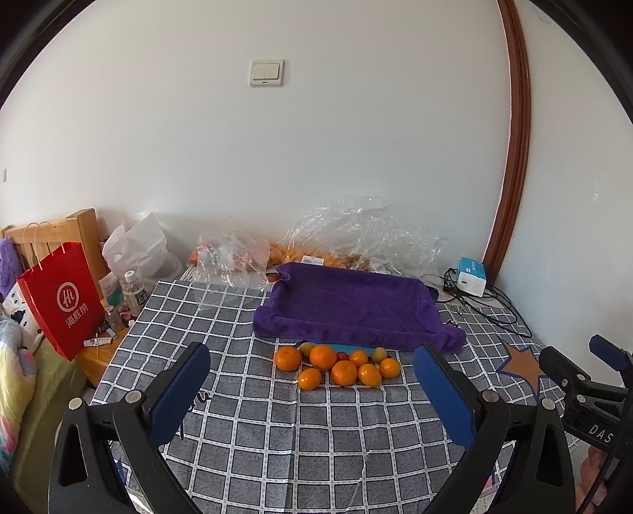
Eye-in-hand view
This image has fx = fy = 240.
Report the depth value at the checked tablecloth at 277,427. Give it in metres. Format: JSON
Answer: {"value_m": 0.26}
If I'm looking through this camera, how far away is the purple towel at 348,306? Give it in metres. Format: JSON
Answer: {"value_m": 0.51}
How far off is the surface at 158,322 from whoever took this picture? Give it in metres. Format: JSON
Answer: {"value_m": 0.40}
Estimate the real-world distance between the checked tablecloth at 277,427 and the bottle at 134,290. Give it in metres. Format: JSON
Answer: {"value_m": 0.46}
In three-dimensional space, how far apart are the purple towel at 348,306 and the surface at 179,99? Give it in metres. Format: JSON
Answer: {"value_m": 0.73}
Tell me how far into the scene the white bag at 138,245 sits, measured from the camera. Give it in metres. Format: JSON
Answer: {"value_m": 0.52}
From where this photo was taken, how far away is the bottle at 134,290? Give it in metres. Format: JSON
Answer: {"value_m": 0.47}
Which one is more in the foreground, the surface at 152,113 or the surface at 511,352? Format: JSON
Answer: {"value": "surface at 511,352"}
